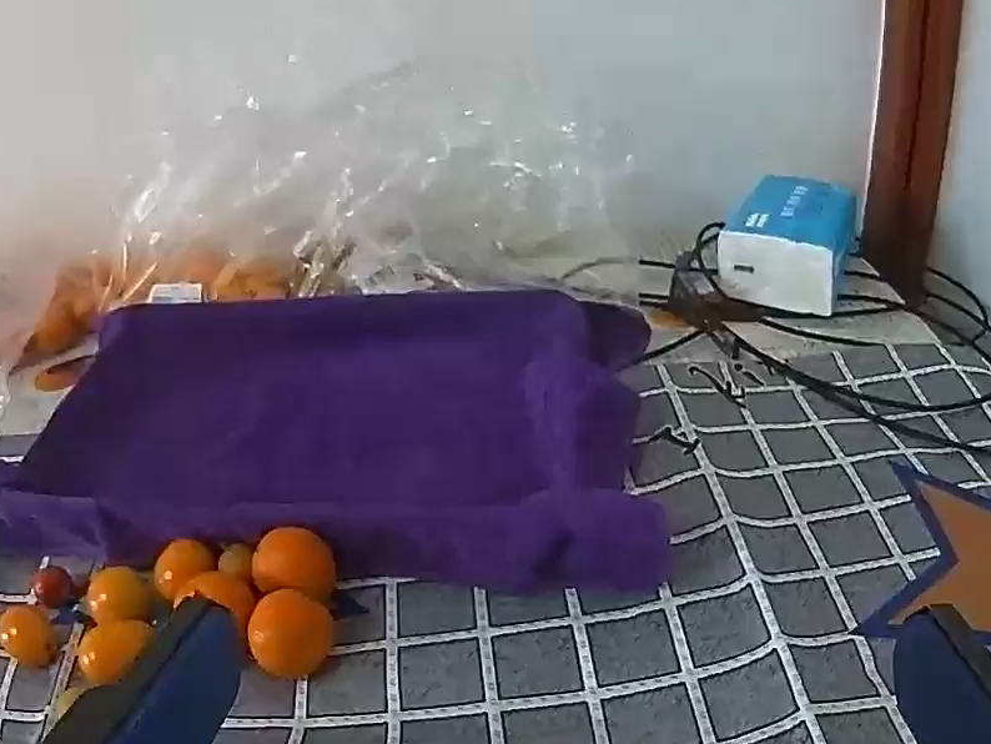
With pixel x increasing to the right, is the white-and-blue box at (785, 249)'s x-coordinate minus the image centre's x positive or negative?
=> positive
If this photo were printed mirror-reversed across a two-page spread, which page would the white-and-blue box at (785, 249) be on, right or left?
=> left
